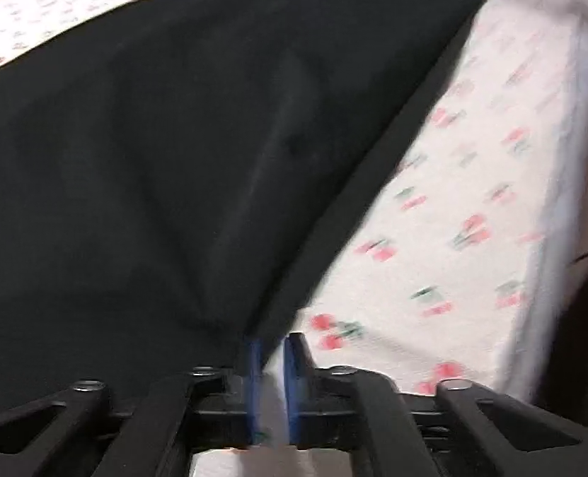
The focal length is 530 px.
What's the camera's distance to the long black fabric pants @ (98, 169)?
22.9 centimeters.
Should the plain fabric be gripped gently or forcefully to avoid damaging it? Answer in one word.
Gently
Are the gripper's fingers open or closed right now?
Nearly closed, with a small gap
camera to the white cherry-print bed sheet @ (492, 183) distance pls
22.9 centimeters.
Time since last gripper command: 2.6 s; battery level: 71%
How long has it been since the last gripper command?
2.6 s
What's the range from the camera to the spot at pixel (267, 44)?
31.4 centimeters.
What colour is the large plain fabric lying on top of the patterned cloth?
The large plain fabric is black.
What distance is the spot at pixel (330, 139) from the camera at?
24.6 centimeters.
